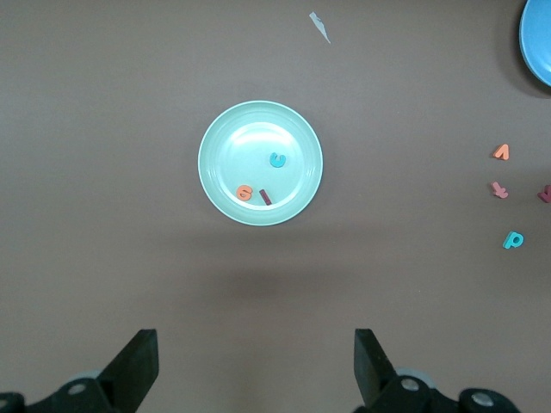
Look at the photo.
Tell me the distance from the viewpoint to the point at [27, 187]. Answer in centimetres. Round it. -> 56 cm, roughly.
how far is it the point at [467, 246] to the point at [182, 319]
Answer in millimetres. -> I get 517 mm.
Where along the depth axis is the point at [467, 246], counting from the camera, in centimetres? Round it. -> I'd estimate 57 cm.
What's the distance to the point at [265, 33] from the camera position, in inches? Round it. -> 21 in or so.
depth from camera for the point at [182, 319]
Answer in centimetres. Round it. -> Close to 59 cm.
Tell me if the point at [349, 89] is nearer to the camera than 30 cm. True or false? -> false
